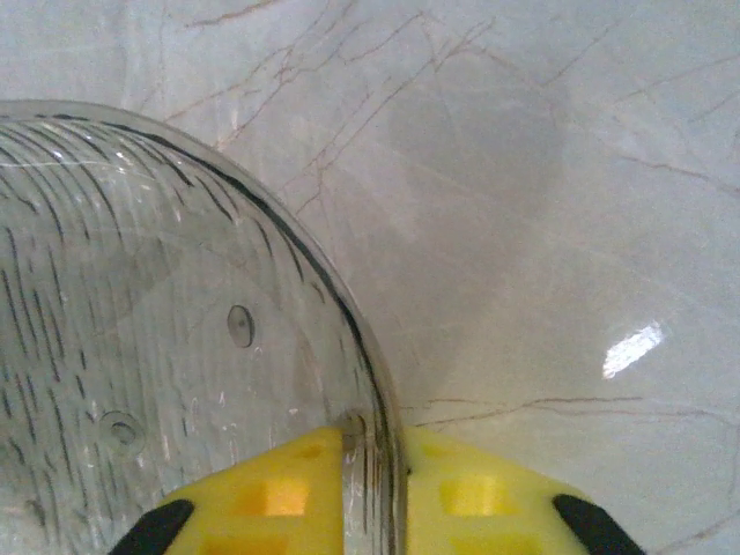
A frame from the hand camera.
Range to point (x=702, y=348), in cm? 7.7
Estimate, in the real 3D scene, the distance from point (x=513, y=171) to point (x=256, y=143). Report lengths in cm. 4.5
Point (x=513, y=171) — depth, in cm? 7.5
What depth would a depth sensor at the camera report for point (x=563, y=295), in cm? 7.9
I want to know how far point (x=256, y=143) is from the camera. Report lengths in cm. 8.1
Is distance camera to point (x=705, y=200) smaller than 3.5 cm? No.
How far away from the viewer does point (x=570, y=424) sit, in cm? 8.6
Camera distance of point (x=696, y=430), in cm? 8.2
